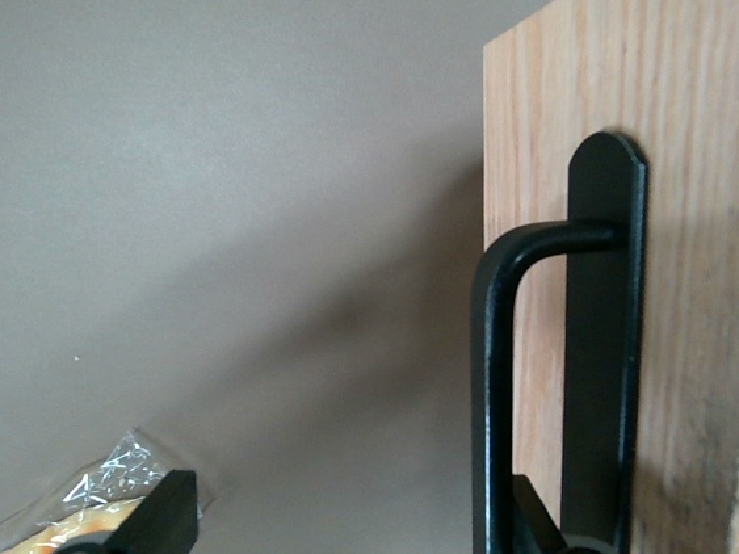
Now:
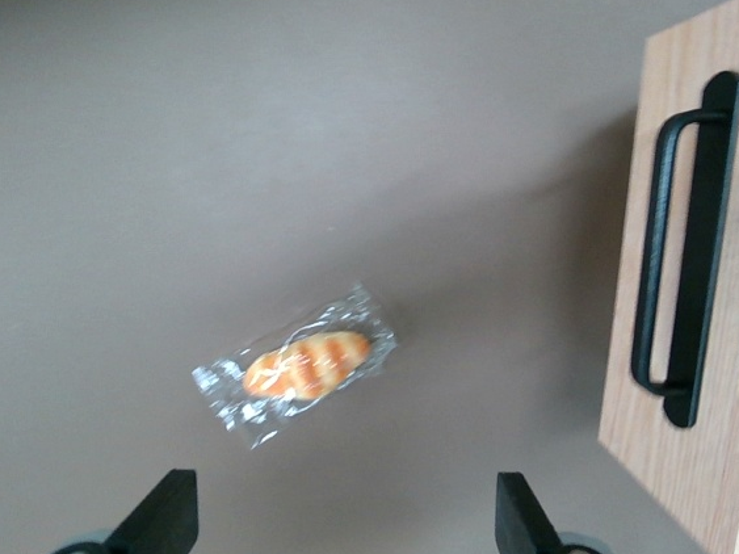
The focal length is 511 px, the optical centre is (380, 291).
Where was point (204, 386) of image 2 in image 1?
out of view
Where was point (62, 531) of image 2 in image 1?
out of view
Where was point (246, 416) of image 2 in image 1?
out of view
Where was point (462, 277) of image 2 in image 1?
[290, 401]
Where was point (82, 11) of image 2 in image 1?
out of view
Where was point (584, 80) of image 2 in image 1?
[432, 105]
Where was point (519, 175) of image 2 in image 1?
[353, 249]
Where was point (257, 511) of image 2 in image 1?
out of view
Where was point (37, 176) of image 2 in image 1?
out of view
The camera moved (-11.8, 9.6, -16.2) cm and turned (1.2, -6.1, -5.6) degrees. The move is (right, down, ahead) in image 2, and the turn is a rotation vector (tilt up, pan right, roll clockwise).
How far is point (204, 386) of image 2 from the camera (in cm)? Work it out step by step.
Same point in image 1: out of view, so can't triangulate
Estimated depth ≈ 52.9 cm
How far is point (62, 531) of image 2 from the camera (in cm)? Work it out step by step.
Same point in image 1: out of view, so can't triangulate
Estimated depth ≈ 55.0 cm
